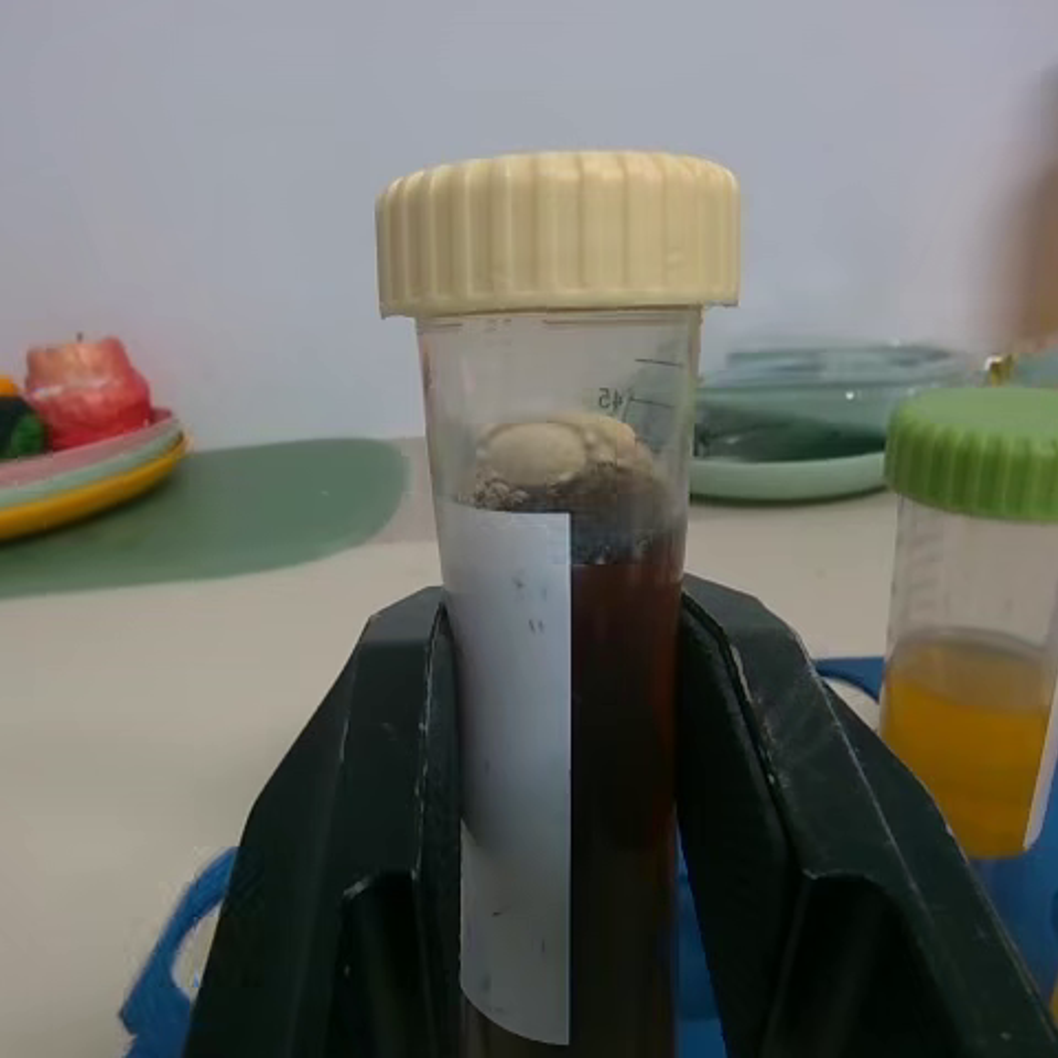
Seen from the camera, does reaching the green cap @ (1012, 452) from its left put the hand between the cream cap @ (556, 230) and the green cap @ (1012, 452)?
yes

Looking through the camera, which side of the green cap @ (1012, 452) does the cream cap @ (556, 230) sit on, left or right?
left

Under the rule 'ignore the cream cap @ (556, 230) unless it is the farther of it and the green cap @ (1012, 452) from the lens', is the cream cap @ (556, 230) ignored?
yes

